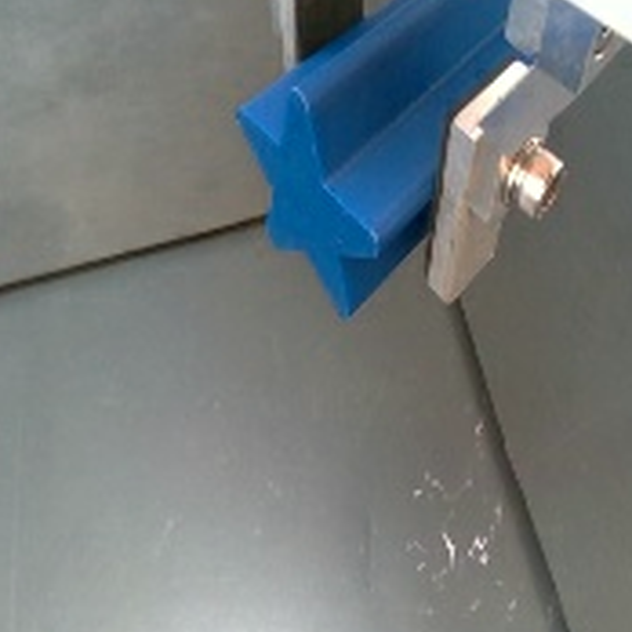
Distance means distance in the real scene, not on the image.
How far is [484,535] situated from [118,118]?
0.874 ft

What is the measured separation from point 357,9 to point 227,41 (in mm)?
212

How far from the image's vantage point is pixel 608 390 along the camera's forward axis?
0.252m

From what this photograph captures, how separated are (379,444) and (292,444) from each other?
4.6cm

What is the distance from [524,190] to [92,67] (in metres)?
0.293

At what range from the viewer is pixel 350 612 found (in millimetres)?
268

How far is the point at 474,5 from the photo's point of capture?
137 millimetres

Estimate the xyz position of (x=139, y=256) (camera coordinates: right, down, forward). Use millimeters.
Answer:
(-109, -28, 360)

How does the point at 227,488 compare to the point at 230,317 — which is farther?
the point at 230,317

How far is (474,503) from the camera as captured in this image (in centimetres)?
28.5

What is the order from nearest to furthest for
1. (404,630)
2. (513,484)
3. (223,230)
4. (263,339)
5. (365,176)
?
(365,176) < (404,630) < (513,484) < (263,339) < (223,230)

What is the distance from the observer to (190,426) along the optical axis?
31.1 centimetres

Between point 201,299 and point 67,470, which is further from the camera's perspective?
point 201,299

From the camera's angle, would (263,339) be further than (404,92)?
Yes

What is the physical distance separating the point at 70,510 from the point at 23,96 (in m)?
0.175

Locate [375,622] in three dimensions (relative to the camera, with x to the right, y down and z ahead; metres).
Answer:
(0.028, 0.107, 0.265)

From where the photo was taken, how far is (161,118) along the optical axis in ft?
1.109

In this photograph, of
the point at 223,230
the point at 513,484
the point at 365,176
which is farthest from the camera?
the point at 223,230

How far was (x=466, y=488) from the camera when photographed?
0.944 ft

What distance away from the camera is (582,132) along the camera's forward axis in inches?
11.09

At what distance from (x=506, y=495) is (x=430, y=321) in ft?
0.280

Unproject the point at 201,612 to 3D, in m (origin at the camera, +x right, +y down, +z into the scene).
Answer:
(-0.054, 0.105, 0.272)

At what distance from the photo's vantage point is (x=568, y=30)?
90mm
